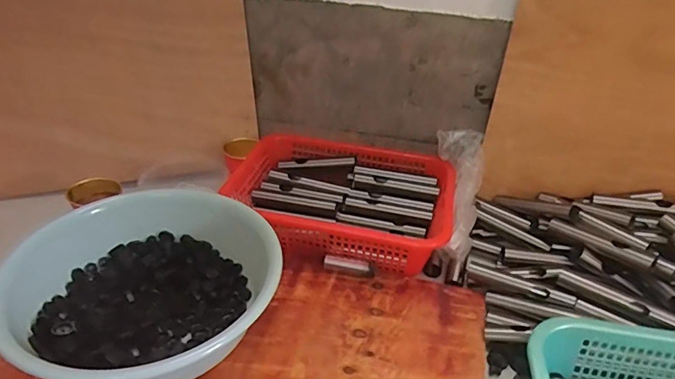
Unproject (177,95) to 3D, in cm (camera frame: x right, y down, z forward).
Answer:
(-28.5, -16.8, 87.1)

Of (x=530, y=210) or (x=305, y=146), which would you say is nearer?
(x=530, y=210)

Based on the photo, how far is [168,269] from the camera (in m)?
0.643

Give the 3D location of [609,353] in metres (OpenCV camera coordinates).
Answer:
(0.297, 0.179, 0.521)

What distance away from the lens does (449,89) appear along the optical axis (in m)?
0.763

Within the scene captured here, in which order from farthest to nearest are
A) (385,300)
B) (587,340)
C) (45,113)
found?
(45,113) → (385,300) → (587,340)

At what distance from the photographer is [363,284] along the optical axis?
26.68 inches

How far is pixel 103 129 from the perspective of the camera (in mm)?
827

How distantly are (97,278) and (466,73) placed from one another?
60.0cm

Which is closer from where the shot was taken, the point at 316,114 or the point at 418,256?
the point at 418,256

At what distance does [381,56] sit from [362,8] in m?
0.076

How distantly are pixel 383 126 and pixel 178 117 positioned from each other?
379 millimetres

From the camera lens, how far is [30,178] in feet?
2.755

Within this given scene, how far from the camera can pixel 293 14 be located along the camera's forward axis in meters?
0.756

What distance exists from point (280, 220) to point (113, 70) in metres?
0.349

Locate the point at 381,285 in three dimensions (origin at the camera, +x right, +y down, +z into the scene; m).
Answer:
(0.062, 0.134, 0.676)

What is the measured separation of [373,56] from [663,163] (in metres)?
0.469

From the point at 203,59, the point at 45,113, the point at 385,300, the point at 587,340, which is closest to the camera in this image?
the point at 587,340

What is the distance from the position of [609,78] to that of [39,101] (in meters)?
0.812

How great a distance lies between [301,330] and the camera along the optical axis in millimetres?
604

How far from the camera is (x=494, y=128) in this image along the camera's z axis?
75.0 centimetres

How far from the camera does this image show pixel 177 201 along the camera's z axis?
67.0 cm

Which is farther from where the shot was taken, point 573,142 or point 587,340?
point 573,142
